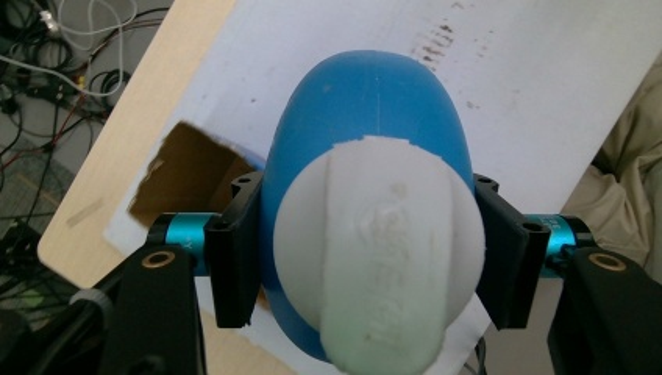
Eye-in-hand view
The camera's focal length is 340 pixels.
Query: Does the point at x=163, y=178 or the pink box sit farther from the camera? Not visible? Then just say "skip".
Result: skip
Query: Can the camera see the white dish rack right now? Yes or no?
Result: no
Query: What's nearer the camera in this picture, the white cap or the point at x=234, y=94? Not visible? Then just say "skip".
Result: white cap
